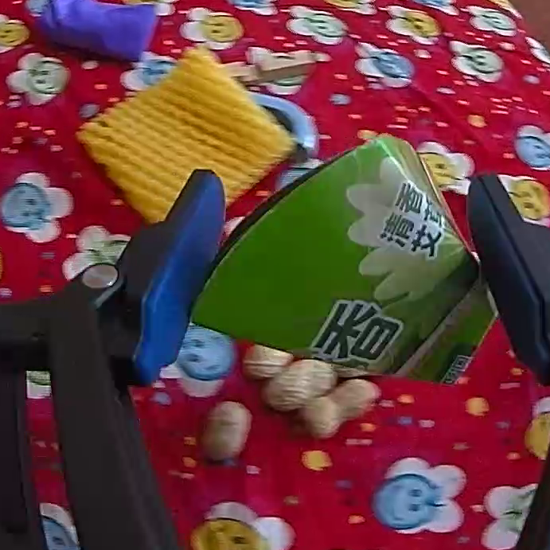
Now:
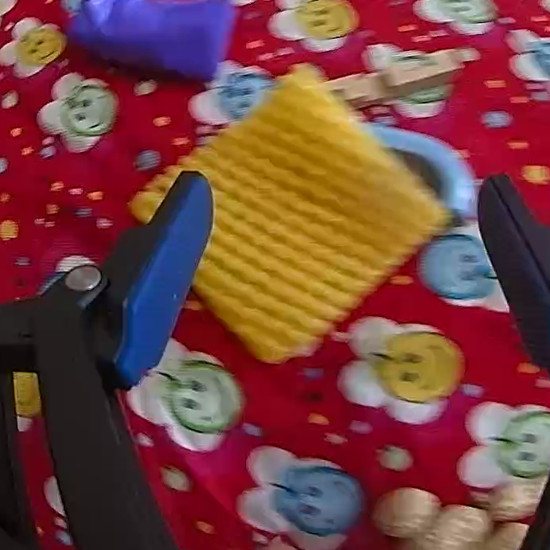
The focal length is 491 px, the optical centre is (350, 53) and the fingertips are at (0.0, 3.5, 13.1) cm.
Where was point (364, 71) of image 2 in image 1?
[246, 62]
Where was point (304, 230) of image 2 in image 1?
[196, 149]
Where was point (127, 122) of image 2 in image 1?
[75, 86]
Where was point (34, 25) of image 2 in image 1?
[3, 19]
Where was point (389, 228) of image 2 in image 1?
[253, 149]
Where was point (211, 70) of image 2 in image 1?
[138, 55]
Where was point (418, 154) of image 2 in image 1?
[279, 110]
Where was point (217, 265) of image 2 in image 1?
[136, 168]
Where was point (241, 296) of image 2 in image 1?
[150, 188]
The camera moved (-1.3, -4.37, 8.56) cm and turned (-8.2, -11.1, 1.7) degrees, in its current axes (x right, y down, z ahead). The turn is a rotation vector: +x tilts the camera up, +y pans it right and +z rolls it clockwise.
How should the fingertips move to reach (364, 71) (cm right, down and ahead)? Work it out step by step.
In image 1: (246, 62)
Lens distortion: small
With the camera's turn undone = (246, 62) rotated by (8.2, 11.1, -1.7) degrees = (342, -7)
Shift in y = -7 - 71 = -78 px
Pixels from centre = -7 - 53 = -60 px
Depth = (focal length * move down - pixels from centre * move ahead) / shift = (491 * (-4.37) - (-60) * 8.56) / (-78) = (-2145.67 - (-513.6)) / (-78) = -1632.07 / (-78) = 20.9 cm
Right of the camera = (x - centre x) * depth / focal length = (364 - 350) * 20.9 / 491 = 0.6 cm
Down from the camera = (y - centre y) * depth / focal length = (71 - 53) * 20.9 / 491 = 0.8 cm
From the fingertips = (right, down, depth) - fingertips = (0.6, 0.8, 20.9) - (0.0, 3.5, 13.1) = (0.6, -2.7, 7.8) cm
Would closing now pinch that exact spot? no
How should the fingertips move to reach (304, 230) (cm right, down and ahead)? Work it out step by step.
In image 1: (196, 149)
Lens distortion: small
With the camera's turn undone = (196, 149) rotated by (8.2, 11.1, -1.7) degrees = (299, 78)
Shift in y = 78 - 230 = -152 px
Pixels from centre = 78 - 53 = 25 px
Depth = (focal length * move down - pixels from centre * move ahead) / shift = (491 * (-4.37) - 25 * 8.56) / (-152) = (-2145.67 - 214) / (-152) = -2359.67 / (-152) = 15.5 cm
Right of the camera ≈ -1.5 cm
Down from the camera ≈ 5.9 cm
From the fingertips = (right, down, depth) - fingertips = (-1.5, 5.9, 15.5) - (0.0, 3.5, 13.1) = (-1.5, 2.4, 2.4) cm
Would closing now pinch that exact spot? no
